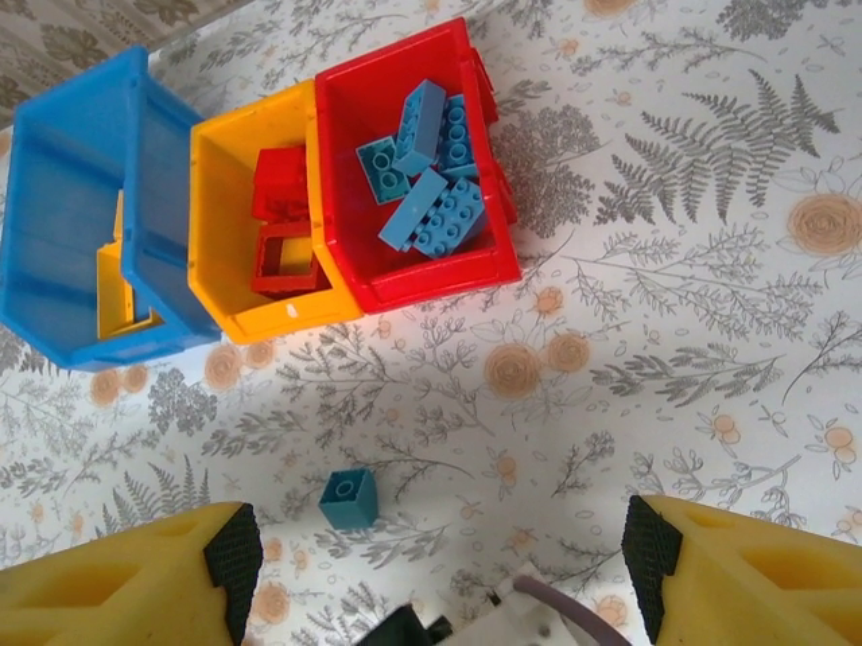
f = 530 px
(1) Tell me whether the red container at 360,93 is left or right of the end effector. Return JSON.
Solution: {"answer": "left"}
(2) Say how far the tool tip is from the red lego at 279,201. Give it in meters. Return JSON.
Solution: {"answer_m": 0.399}
(3) Would moving the gripper 0.56 m in its pointing direction leave it still before the long blue lego at 396,234? Return JSON.
Solution: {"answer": false}
(4) Is the long blue lego at 396,234 leftwards compared to the claw? Return JSON.
Solution: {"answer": true}
(5) What distance separates the red container at 360,93 from the camera in meters? Return JSON.
Solution: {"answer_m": 0.405}
